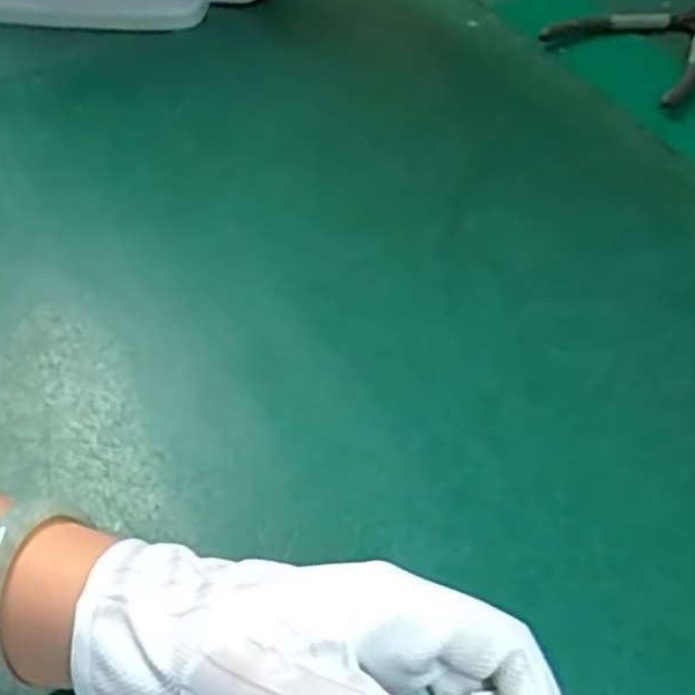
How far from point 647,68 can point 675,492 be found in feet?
1.102

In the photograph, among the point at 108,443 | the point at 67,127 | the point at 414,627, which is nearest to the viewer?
the point at 414,627

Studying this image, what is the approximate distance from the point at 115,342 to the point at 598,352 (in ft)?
0.806

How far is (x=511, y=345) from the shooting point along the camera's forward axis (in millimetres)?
415

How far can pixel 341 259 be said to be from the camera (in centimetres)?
46.4

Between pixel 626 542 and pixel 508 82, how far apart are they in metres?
0.339

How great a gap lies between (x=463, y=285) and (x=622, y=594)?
0.183 m

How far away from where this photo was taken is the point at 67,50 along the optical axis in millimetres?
576

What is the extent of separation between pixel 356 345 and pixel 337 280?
0.051 metres

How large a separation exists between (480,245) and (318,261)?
0.091 meters

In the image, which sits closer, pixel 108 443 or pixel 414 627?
pixel 414 627

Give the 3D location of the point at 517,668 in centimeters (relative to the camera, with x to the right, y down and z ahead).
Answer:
(4.8, 9.1, 22.7)

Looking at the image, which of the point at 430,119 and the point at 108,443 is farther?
the point at 430,119

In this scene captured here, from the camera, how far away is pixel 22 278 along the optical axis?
445mm

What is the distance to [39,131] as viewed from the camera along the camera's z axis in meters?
0.528

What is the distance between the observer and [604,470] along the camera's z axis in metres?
0.373

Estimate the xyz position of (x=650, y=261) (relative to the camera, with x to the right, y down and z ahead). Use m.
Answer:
(0.165, -0.046, 0.458)

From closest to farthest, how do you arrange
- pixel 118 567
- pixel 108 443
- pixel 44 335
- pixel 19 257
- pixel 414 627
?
pixel 414 627
pixel 118 567
pixel 108 443
pixel 44 335
pixel 19 257

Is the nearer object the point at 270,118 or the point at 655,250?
the point at 655,250

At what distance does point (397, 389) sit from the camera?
39.6 centimetres

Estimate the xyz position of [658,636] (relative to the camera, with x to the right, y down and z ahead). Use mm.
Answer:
(122, 114, 323)

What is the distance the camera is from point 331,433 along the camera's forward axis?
0.377 meters

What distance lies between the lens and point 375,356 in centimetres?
41.1
